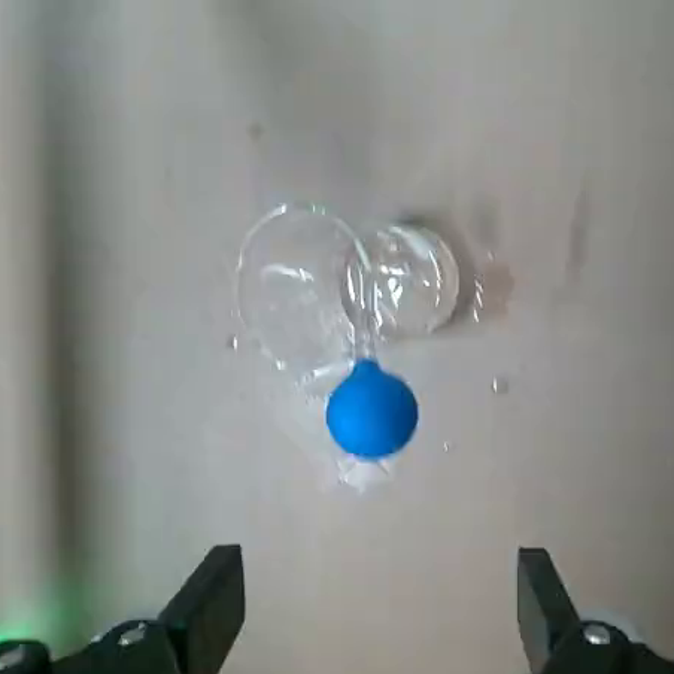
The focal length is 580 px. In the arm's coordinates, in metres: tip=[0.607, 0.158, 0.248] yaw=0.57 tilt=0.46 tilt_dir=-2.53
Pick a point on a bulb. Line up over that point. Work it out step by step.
Bulb: pixel (372, 410)
Going straight down, the gripper lands at: (571, 397)
Offset right in the picture ≈ -0.030 m
Offset up in the picture ≈ 0.030 m (measured in the arm's xy plane; from this camera angle, the point appears below the landing spot)
Picture right, in the arm's axes = (cos(yaw), sin(yaw)) = (cos(0.57), sin(0.57)) = (0.842, 0.540)
Picture up, in the arm's axes = (-sin(yaw), cos(yaw)) = (-0.540, 0.842)
Move = offset right · picture right + offset up · picture up = -0.030 · (0.842, 0.540) + 0.030 · (-0.540, 0.842) = (-0.041, 0.009) m
Goal = tip + move = (0.607, 0.158) + (-0.041, 0.009) = (0.566, 0.167) m
Length of the move = √((-0.041)² + 0.009²) = 0.042 m
Lined up before moving (within 0.02 m)? 0.042 ≥ 0.02, so no
